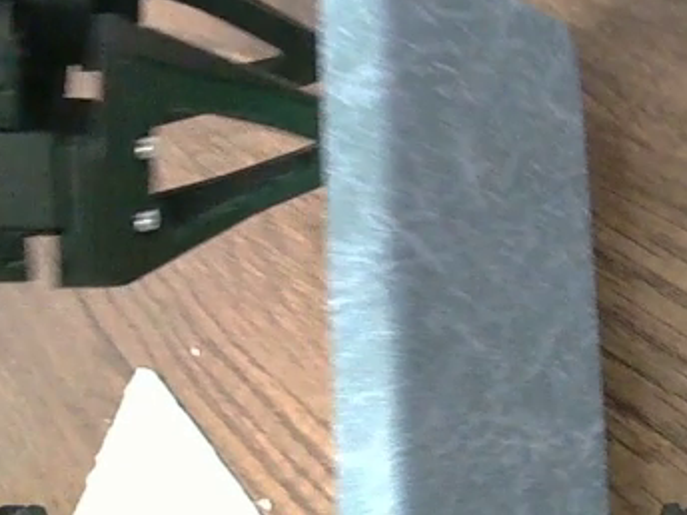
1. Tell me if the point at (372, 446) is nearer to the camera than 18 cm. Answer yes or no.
yes
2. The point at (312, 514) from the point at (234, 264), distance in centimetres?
9.7
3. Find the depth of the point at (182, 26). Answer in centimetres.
33.7
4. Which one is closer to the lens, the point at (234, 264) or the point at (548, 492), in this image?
point at (548, 492)
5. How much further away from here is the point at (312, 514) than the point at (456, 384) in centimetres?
11.8
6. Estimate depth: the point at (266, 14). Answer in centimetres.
24.2
